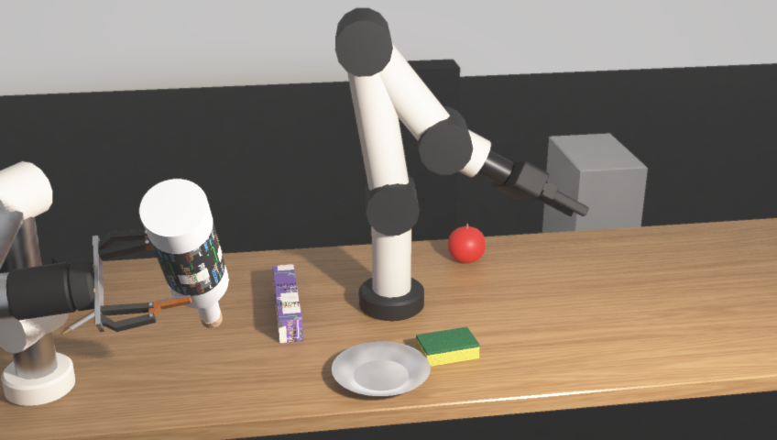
(1) Out of the plate and the bottle, which one is the farther away?
Solution: The plate
(2) Looking at this picture, how long is the sponge located at (448, 346)?
Solution: 9 centimeters
(3) Looking at this photo, what's the depth of the sponge located at (448, 346)?
Solution: 147 centimeters
(4) Estimate depth: the box located at (287, 303).
Solution: 157 centimeters
